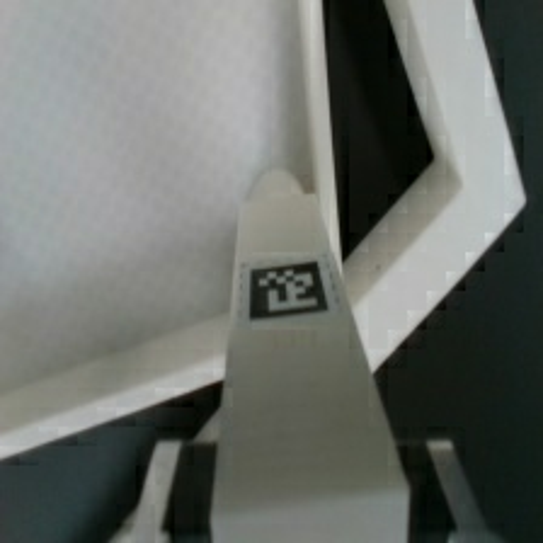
**Quick check: how far is pixel (x=277, y=129) from pixel (x=476, y=156)?
A: 5 inches
B: 9 inches
C: 3 inches**
C

**pixel (x=134, y=209) further from lens than pixel (x=500, y=425)
A: Yes
B: No**
B

**How far is pixel (x=49, y=236) from pixel (x=503, y=209)?
A: 8 inches
B: 21 inches
C: 13 inches**
A

**Is the camera more than 3.3 inches away from pixel (x=277, y=129)?
A: Yes
B: No**
A

**Estimate the distance between the camera and pixel (x=49, y=236).
A: 2 inches
B: 7 inches
C: 3 inches**
B

**What distance separates pixel (x=503, y=209) from the camera?
A: 14 inches
B: 6 inches
C: 3 inches**
B

